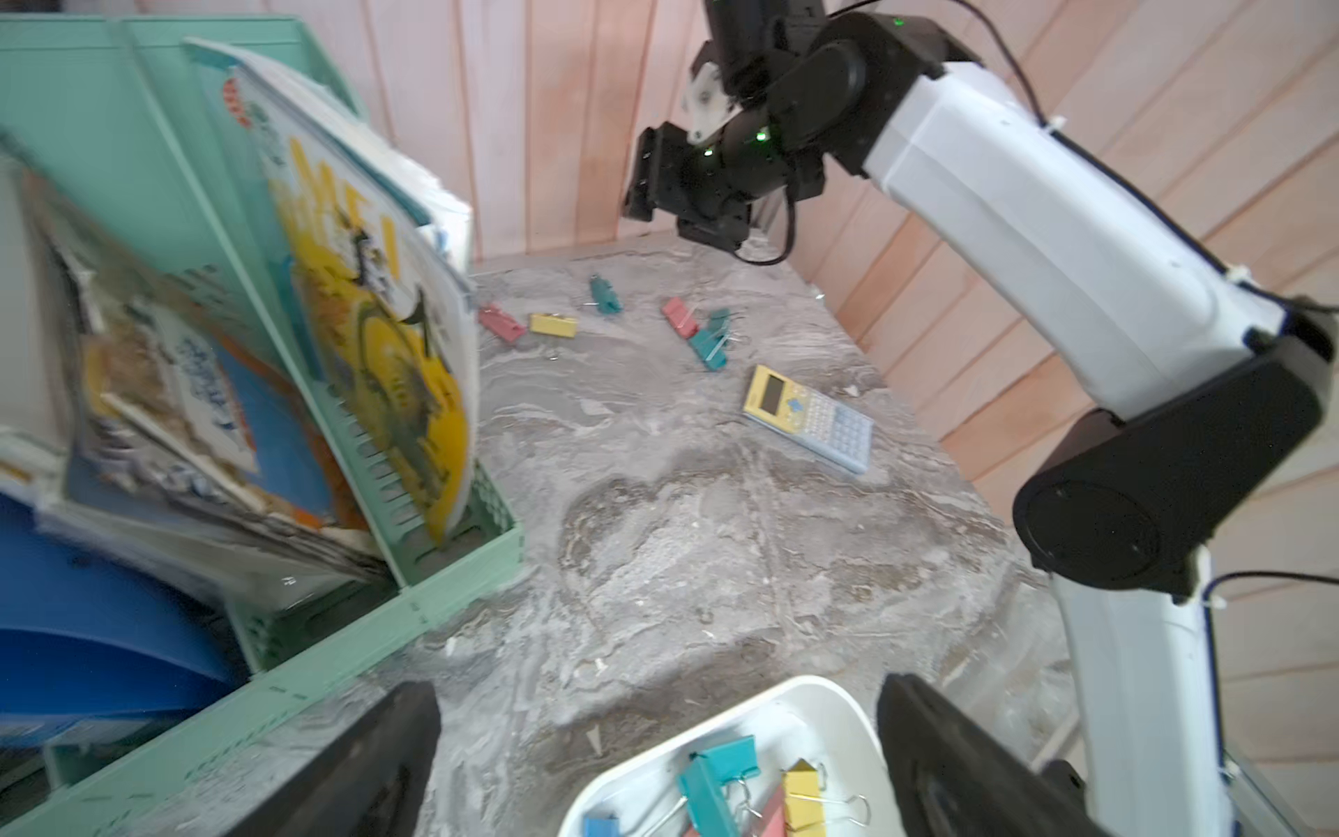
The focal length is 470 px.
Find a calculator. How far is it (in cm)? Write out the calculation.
Position in the image: (797, 411)
Endpoints: (749, 388), (869, 448)
Span in the image = sqrt((869 - 749)**2 + (448 - 388)**2) = 134 px
True span ~ 16.1 cm
Depth = focal length * true span / span in the image = 470 * 16.1 / 134 = 56.5 cm
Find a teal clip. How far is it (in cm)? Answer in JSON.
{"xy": [607, 300], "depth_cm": 58.8}
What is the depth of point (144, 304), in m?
0.250
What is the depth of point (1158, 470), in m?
0.212
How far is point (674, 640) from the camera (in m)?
0.411
